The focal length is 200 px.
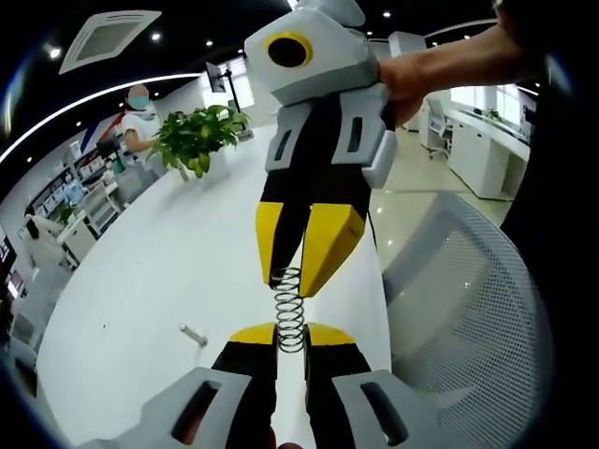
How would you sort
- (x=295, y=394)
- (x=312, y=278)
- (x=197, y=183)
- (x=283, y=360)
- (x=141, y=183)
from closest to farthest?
1. (x=312, y=278)
2. (x=295, y=394)
3. (x=283, y=360)
4. (x=197, y=183)
5. (x=141, y=183)

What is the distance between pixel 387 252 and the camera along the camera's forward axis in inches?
52.99

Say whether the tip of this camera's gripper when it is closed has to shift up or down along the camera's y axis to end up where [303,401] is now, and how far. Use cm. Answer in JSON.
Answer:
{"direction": "down", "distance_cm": 14.0}

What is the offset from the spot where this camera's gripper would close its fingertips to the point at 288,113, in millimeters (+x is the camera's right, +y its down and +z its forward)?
(-8, -147, 12)

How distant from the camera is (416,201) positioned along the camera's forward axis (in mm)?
1711

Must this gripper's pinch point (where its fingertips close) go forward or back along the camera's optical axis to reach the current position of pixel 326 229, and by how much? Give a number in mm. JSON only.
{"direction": "back", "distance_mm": 28}

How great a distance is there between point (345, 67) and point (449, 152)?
3247 millimetres

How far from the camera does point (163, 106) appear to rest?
4099 millimetres

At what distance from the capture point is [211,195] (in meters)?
0.639

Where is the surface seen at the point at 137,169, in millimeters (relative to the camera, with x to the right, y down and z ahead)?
(-2429, -989, 2225)

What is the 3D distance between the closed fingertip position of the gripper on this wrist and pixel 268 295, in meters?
0.197

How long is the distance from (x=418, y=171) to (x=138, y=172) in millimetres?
4061

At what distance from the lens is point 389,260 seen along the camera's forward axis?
1278 mm

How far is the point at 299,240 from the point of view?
118mm

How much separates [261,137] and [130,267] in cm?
111.8

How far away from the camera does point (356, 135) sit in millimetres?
93

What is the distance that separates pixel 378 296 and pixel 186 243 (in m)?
0.443

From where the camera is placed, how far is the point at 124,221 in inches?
27.64

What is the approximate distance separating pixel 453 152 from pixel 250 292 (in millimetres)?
2798

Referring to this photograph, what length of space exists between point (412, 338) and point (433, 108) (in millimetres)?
3113

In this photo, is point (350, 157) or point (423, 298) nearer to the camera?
point (350, 157)

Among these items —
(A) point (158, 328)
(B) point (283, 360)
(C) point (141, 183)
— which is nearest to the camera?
(B) point (283, 360)

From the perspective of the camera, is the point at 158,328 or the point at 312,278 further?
the point at 158,328

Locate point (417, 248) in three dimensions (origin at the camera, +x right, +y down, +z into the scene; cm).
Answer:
(16.9, 2.0, 23.3)

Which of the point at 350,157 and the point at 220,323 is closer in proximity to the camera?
the point at 350,157

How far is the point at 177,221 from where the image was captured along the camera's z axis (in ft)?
1.820

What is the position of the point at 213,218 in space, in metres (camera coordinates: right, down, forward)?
(-0.222, -0.042, 0.514)
